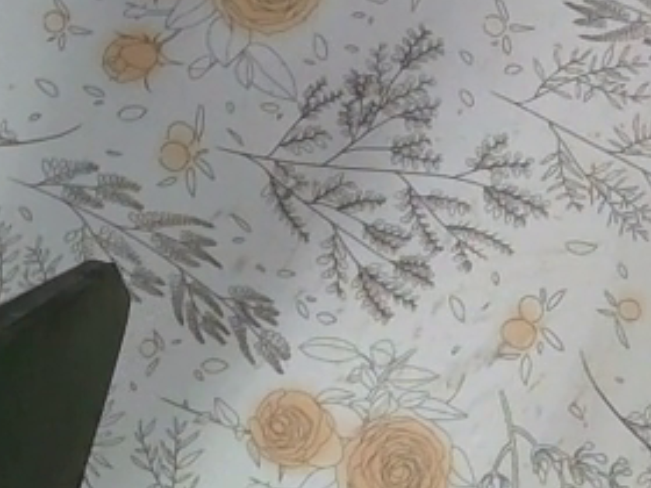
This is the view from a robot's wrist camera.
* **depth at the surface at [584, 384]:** 32.5 cm.
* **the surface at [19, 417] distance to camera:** 11.7 cm.
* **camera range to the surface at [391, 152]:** 32.5 cm.
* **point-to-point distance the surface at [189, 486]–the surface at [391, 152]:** 13.6 cm.
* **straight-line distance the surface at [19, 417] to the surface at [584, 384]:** 24.8 cm.
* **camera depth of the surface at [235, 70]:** 32.5 cm.
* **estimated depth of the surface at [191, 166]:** 32.4 cm.
